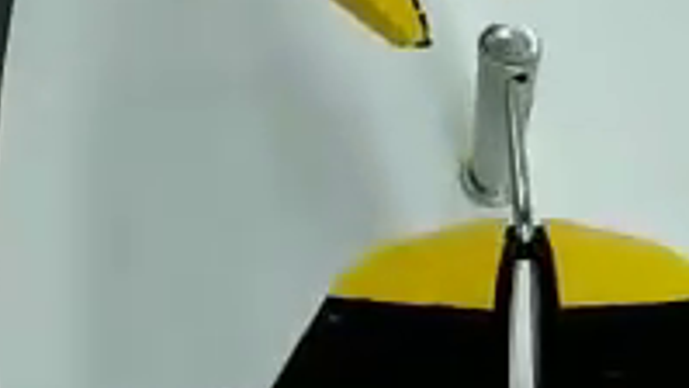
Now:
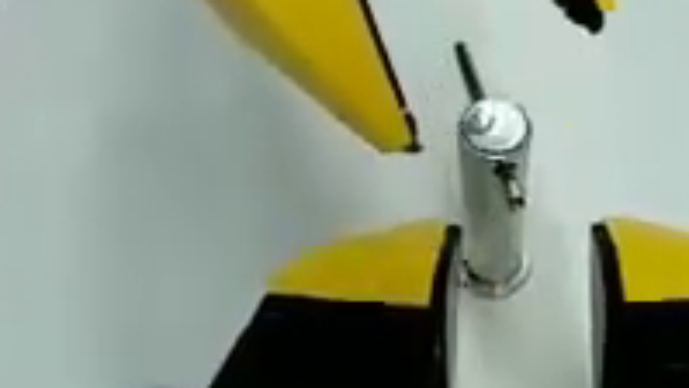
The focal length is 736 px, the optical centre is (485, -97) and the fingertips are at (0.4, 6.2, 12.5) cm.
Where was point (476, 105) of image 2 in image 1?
[496, 23]
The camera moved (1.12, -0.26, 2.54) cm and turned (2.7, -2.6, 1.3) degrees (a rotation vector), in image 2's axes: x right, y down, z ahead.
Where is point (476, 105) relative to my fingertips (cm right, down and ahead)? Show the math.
In image 1: (496, 23)
Lens distortion: small
Without the rotation = (496, 23) rotated by (-2.7, 2.6, -1.3) degrees = (533, 58)
Disparity in x = 533 - 476 = 57 px
Pixels from centre = 533 - 485 = 48 px
Depth = (focal length * move right - pixels from centre * move ahead) / disparity = (736 * 1.12 - 48 * 2.54) / 57 = (824.32 - 121.92) / 57 = 702.4 / 57 = 12.3 cm
Right of the camera = (x - centre x) * depth / focal length = (476 - 485) * 12.3 / 736 = -0.2 cm
Down from the camera = (y - centre y) * depth / focal length = (105 - (-97)) * 12.3 / 736 = 3.4 cm
From the fingertips = (right, down, depth) - fingertips = (-0.2, 3.4, 12.3) - (0.4, 6.2, 12.5) = (-0.6, -2.8, -0.2) cm
Between the fingers? no
